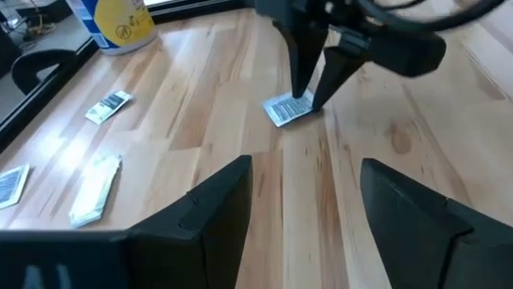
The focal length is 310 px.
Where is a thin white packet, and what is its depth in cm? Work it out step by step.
Pixel: (107, 107)
Edge pixels: (91, 119), (125, 92)
Span in pixels = √((125 − 91)² + (119 − 92)²) = 43 px
True span ≈ 5.6 cm
Depth = focal length × true span / span in pixels = 310 × 5.6 / 43 = 40.4 cm
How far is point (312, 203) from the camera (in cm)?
24.9
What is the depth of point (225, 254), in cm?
7.0
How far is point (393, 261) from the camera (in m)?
0.08
